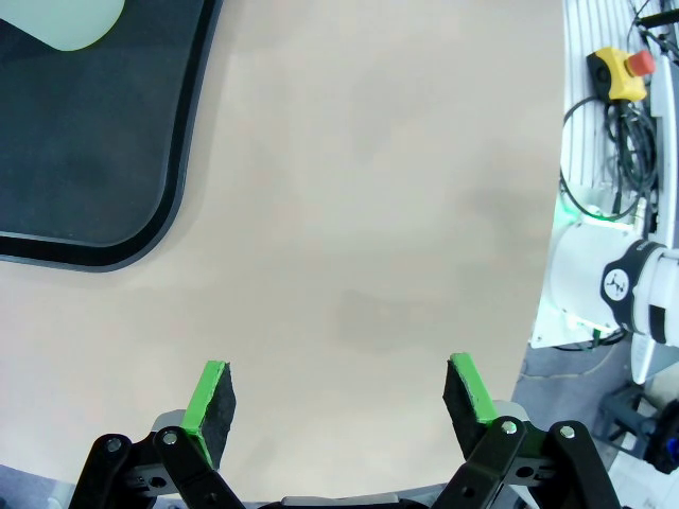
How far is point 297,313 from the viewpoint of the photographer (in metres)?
0.261

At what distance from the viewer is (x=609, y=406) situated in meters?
1.521

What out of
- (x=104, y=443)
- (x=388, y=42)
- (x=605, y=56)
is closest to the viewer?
(x=104, y=443)

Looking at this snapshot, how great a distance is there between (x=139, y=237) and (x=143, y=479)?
0.554 ft

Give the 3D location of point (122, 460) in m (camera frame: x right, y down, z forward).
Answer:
(-0.055, 0.051, 0.078)

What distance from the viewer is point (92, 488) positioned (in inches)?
2.65

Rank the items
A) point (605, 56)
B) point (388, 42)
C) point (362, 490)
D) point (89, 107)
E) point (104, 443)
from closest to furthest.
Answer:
point (104, 443) < point (89, 107) < point (388, 42) < point (362, 490) < point (605, 56)

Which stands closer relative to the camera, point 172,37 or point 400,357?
point 172,37

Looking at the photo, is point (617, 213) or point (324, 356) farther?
point (617, 213)

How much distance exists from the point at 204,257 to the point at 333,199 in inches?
3.65

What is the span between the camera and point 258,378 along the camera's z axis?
0.262 meters

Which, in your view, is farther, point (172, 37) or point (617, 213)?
point (617, 213)

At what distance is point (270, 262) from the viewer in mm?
249

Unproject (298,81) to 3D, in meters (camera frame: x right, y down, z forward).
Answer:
(-0.026, -0.118, 0.232)

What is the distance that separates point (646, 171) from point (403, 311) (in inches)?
18.65

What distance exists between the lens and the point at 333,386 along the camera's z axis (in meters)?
0.279

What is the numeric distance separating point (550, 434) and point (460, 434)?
3.0 cm

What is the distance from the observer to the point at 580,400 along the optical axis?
148.1 centimetres

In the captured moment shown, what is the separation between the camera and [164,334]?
0.783ft

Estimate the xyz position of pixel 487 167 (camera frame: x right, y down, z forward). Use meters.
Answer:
(0.116, -0.074, 0.280)

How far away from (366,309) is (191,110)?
0.178 meters

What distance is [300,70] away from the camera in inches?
9.08

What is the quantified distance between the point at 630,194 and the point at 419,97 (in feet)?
1.427
